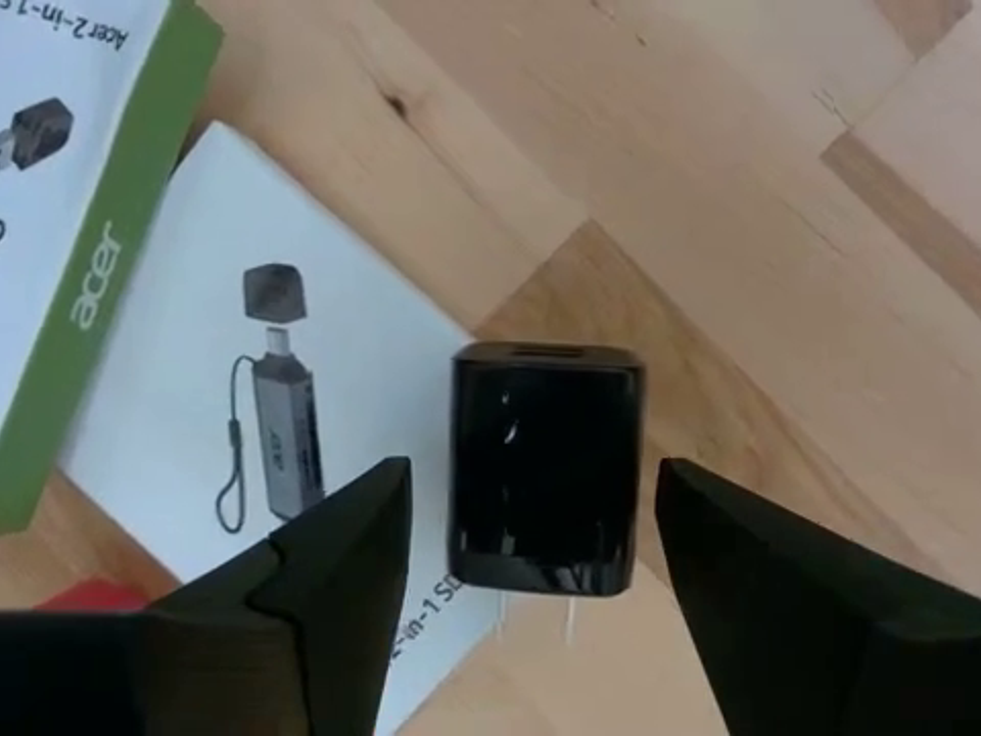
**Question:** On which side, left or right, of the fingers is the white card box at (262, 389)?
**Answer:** I'm going with left.

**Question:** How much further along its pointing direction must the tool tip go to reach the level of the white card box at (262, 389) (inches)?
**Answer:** Around 1.3in forward.

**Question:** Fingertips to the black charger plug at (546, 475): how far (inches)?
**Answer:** 0.2in in a straight line.

